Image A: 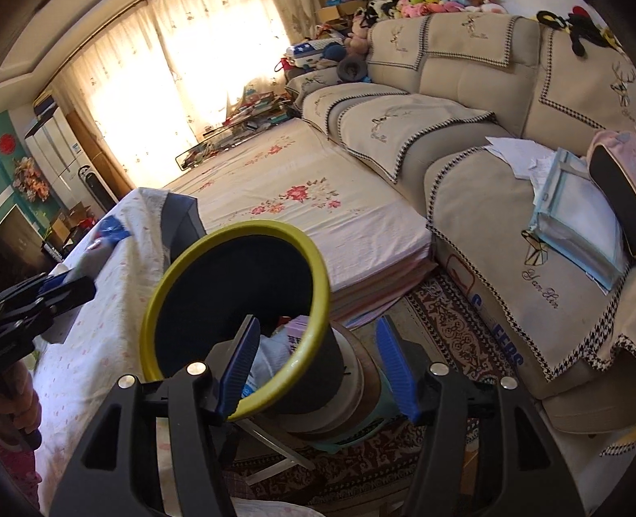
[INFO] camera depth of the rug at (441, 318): 80.7 centimeters
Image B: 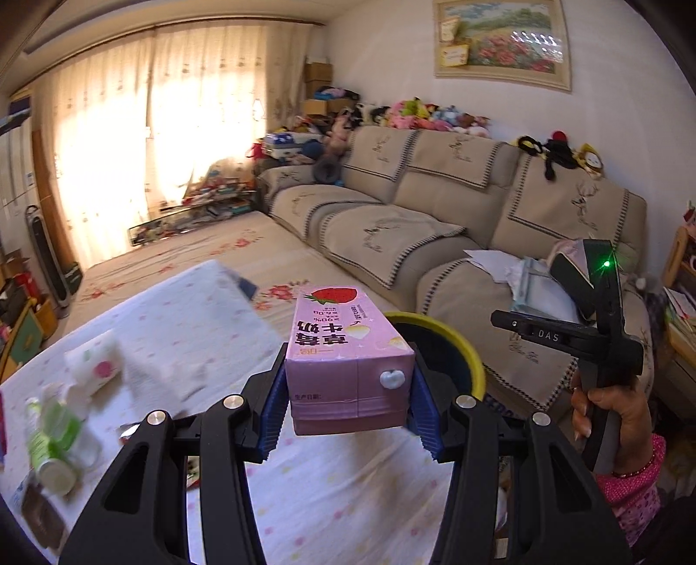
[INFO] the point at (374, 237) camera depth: 124.4 centimeters
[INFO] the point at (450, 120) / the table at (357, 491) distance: 194.2 centimeters
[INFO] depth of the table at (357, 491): 19.1 centimeters
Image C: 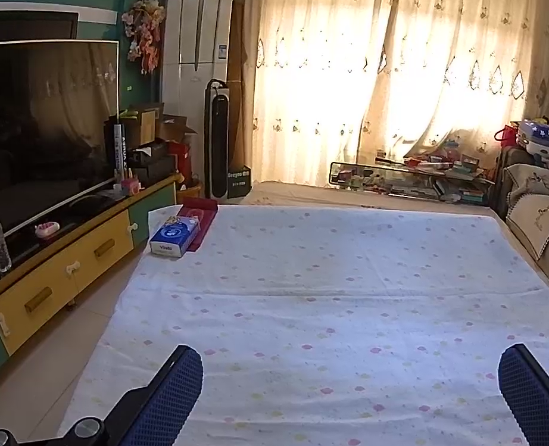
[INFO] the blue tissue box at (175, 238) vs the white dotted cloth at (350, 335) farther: the blue tissue box
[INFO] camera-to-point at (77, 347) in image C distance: 136.3 centimeters
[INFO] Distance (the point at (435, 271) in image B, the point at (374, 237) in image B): 35.5 centimeters
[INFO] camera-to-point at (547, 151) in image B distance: 101.7 centimeters
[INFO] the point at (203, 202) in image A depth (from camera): 151.3 centimeters
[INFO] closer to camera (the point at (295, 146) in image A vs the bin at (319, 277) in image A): the bin at (319, 277) in image A
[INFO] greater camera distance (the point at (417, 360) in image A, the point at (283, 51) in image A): the point at (283, 51) in image A
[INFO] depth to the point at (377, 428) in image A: 58.8 centimeters
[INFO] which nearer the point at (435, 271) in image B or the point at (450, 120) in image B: the point at (435, 271) in image B
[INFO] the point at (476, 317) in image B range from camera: 83.9 centimeters
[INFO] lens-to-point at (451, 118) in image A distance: 73.1 centimeters
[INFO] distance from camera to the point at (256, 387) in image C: 29.9 centimeters
